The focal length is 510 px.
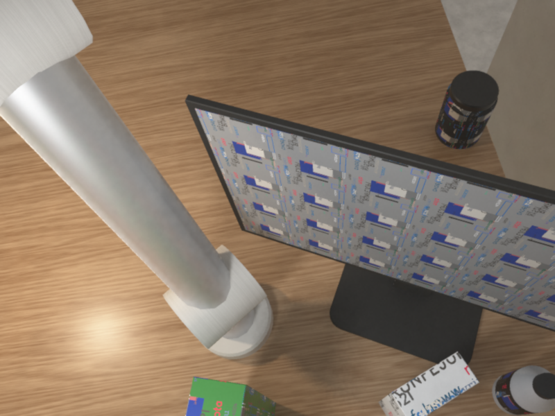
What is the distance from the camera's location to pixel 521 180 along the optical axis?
154.1cm

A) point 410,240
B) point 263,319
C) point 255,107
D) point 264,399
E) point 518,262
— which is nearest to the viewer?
point 518,262

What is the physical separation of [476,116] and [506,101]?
870 mm

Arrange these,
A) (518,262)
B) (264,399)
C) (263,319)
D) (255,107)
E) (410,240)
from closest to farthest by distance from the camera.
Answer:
(518,262)
(410,240)
(264,399)
(263,319)
(255,107)

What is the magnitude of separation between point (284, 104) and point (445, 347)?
1.718ft

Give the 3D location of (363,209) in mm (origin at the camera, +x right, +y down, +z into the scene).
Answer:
(95, 1, 558)

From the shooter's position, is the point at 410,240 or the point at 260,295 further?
the point at 260,295

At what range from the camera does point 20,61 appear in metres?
0.328

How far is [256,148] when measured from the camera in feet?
1.715

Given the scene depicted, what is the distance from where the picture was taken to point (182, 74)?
1034 millimetres

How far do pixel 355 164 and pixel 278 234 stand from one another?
0.289 m

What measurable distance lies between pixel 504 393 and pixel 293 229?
361mm

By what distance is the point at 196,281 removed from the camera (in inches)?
22.71

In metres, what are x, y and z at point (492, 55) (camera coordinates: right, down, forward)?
(0.889, -0.633, 2.092)

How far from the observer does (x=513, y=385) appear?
2.130ft

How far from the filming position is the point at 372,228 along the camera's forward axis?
0.597m

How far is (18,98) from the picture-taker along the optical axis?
353 millimetres

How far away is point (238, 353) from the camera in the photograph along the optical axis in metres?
0.759

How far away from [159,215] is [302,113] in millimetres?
538

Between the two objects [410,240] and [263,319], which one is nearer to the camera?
[410,240]

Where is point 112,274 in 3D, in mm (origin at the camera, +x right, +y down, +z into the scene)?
(-283, 115, 867)

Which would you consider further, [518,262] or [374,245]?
[374,245]

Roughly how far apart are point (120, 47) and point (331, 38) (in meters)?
0.450
